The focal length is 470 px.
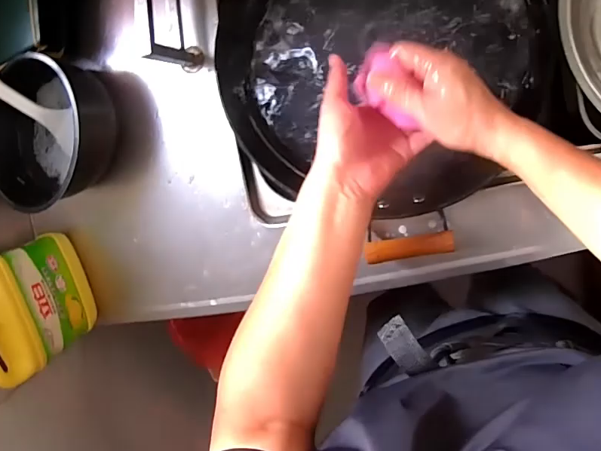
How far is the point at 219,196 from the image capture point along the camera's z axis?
0.572m

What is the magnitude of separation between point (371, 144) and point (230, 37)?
0.229m

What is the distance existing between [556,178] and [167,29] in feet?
1.437

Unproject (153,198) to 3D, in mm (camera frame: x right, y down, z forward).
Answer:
(-193, -31, 585)

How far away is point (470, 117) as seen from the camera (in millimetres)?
358

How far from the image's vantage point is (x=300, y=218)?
0.419 metres

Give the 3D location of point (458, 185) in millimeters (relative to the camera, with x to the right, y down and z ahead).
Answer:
(176, -45, 497)

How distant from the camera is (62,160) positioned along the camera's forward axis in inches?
22.62

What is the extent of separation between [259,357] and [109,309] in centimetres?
36.0

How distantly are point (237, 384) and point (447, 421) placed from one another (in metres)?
0.172

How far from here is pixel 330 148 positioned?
423 millimetres

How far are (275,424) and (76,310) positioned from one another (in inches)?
14.35

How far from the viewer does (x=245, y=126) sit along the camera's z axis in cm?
53.7

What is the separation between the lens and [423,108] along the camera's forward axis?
37.1 cm

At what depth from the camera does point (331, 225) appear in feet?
1.339

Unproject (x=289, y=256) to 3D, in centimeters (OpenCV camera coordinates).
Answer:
(-1.0, 2.6, 40.2)

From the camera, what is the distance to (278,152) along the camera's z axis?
0.546m
